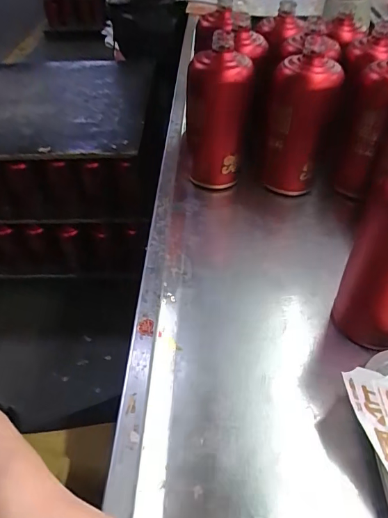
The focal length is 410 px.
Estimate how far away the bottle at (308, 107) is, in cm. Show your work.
Opposite edges: (320, 41), (273, 192)
True size ≈ 20.6 cm
Size in pixels = √((320 − 273)² + (192 − 41)²) = 158 px
Depth = focal length × true size ÷ size in pixels = 410 × 20.6 ÷ 158 = 53.5 cm
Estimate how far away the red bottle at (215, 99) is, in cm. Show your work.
Opposite edges: (227, 32), (205, 188)
True size ≈ 21.1 cm
Size in pixels = √((227 − 205)² + (188 − 32)²) = 158 px
Depth = focal length × true size ÷ size in pixels = 410 × 21.1 ÷ 158 = 54.8 cm
